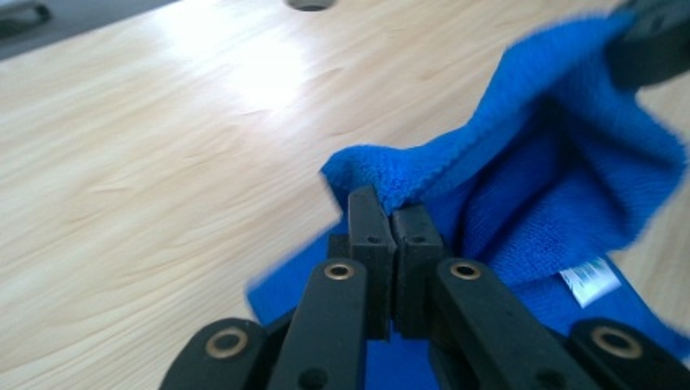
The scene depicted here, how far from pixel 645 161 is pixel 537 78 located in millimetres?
43

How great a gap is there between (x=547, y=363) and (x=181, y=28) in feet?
1.163

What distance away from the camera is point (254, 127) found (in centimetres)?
23.4

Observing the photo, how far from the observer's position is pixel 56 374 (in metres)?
0.143

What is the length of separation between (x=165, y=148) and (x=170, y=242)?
0.071m

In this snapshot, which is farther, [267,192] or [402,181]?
[267,192]

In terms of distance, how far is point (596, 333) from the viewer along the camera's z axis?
0.057 meters

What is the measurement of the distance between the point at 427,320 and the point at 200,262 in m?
0.131

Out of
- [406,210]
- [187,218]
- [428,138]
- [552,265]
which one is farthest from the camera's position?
[428,138]

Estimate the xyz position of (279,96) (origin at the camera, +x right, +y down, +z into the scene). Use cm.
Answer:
(-4.8, -7.1, 25.4)

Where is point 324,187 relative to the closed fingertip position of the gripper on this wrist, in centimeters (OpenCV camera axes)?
(-2.2, -1.2, 9.1)

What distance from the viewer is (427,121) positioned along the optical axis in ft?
0.792

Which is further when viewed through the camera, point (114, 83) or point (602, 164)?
point (114, 83)

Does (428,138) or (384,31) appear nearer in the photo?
(428,138)

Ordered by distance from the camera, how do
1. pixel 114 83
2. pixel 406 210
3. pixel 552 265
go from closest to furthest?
pixel 406 210
pixel 552 265
pixel 114 83

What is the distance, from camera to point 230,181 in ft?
0.676

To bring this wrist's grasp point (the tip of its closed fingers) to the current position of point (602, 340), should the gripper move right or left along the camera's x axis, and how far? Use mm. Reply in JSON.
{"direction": "right", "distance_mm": 32}

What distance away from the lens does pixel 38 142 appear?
22.2cm

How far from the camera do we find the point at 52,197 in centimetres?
19.6

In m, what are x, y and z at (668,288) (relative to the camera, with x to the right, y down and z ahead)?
(0.158, 0.046, 0.172)

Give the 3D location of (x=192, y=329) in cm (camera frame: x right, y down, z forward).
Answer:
(-6.8, 5.9, 15.5)

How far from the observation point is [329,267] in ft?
0.243

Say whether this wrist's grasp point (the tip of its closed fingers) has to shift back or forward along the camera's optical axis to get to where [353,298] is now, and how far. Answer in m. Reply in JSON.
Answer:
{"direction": "back", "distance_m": 0.050}

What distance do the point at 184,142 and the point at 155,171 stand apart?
2.7 centimetres

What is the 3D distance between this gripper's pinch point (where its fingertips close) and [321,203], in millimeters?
87

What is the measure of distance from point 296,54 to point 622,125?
9.59 inches

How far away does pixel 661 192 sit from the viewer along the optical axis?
10.3cm
